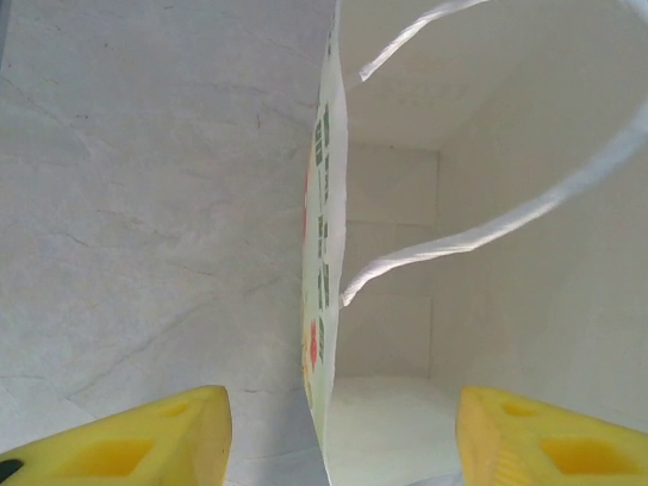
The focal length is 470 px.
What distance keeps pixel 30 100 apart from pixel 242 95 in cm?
18.0

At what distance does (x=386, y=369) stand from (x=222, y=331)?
0.468ft

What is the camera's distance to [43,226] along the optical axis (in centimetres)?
39.2

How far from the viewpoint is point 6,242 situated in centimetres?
38.8

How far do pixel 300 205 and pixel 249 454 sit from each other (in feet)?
0.691

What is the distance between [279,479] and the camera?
383 millimetres

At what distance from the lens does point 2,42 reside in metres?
0.410

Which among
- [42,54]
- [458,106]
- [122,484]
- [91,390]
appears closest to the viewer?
[122,484]

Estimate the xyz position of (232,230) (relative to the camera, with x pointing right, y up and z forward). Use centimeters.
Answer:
(-7.8, 1.1, 40.5)

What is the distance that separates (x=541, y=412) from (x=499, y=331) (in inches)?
9.16

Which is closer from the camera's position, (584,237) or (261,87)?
(584,237)

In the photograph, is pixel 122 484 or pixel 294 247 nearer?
pixel 122 484

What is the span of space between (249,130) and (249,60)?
2.65 inches

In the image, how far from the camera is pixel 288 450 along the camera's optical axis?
38.6 cm

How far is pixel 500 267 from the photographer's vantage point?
0.977 ft

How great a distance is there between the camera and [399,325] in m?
0.406

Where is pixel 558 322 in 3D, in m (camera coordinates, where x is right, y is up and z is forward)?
(0.120, -0.041, 0.236)

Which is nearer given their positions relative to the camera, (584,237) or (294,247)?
(584,237)

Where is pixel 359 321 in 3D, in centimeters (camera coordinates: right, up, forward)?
(3.1, -6.7, 40.4)

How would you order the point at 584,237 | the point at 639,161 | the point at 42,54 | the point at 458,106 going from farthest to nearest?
the point at 42,54 → the point at 458,106 → the point at 584,237 → the point at 639,161

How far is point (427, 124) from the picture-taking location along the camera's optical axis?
36.6 cm

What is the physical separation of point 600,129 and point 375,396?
9.04 inches

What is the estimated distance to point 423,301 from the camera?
41.1 centimetres
